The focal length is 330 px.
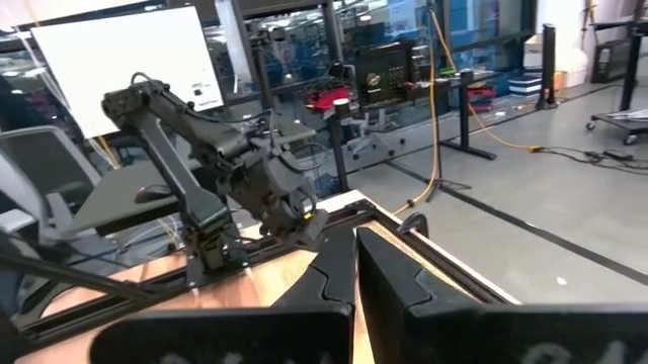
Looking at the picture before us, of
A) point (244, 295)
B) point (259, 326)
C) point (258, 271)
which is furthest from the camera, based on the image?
point (258, 271)

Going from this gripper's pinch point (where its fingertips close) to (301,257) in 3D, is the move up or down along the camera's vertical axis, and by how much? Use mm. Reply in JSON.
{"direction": "down", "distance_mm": 143}

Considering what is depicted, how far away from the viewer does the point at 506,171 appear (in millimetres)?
2820

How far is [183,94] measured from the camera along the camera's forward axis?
9.482ft

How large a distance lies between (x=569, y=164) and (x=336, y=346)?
3364 millimetres

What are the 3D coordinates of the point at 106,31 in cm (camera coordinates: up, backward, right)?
(118.4, -256.0, -176.7)

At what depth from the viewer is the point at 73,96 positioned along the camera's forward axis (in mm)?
2594

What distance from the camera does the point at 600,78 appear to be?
179.68 inches

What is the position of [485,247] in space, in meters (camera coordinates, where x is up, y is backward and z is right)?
(-0.394, -1.960, 0.931)

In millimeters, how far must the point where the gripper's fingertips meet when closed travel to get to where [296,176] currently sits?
395

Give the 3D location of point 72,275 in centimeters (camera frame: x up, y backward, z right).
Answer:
(-16.5, -56.7, -45.2)

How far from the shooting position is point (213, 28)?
2967 millimetres

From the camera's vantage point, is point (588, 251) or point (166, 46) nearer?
point (588, 251)

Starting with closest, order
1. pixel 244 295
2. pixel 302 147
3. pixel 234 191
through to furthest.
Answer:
pixel 234 191 < pixel 244 295 < pixel 302 147

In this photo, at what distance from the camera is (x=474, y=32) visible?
433.3 cm

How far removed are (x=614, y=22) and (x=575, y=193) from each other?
10.404ft

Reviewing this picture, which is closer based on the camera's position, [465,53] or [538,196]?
[538,196]

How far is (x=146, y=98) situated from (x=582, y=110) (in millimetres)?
4783

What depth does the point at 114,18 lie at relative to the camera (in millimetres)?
2553

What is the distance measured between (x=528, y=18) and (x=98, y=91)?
517.7cm

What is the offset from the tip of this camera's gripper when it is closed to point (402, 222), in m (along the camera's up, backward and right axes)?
(-0.071, -0.603, 0.146)

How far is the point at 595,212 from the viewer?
2.068 metres

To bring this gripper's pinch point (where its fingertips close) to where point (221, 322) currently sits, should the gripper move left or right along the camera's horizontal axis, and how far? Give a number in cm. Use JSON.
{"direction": "left", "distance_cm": 2.2}

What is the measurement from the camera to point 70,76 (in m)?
2.549

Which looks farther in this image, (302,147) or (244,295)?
(302,147)

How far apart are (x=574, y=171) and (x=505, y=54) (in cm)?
265.2

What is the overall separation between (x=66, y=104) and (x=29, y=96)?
54.1 cm
